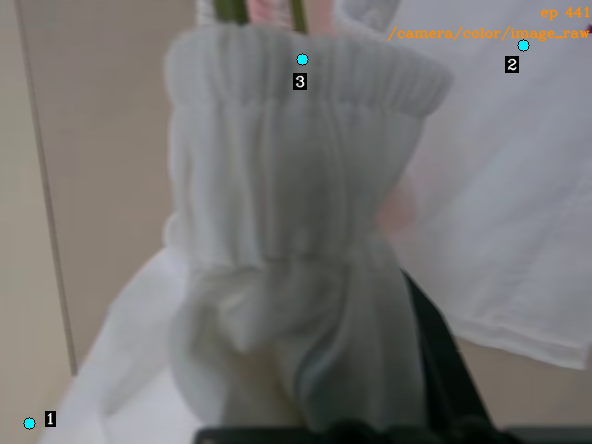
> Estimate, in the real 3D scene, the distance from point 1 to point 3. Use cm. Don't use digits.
twenty-eight centimetres
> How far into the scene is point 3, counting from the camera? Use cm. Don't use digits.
eleven centimetres
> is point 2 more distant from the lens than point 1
nope
